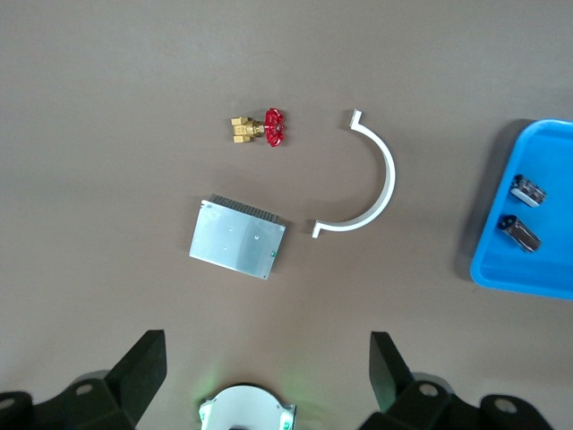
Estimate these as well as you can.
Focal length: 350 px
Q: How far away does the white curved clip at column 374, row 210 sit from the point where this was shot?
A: 526 mm.
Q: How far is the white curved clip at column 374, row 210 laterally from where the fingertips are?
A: Right by 139 mm.
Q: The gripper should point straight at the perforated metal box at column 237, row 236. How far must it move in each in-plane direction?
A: Left by 69 mm; up by 2 mm.
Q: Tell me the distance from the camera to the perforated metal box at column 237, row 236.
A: 530 mm.
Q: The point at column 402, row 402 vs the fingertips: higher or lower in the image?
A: Lower.
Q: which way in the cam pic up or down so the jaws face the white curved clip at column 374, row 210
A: Up.
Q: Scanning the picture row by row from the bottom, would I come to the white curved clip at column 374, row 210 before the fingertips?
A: No.
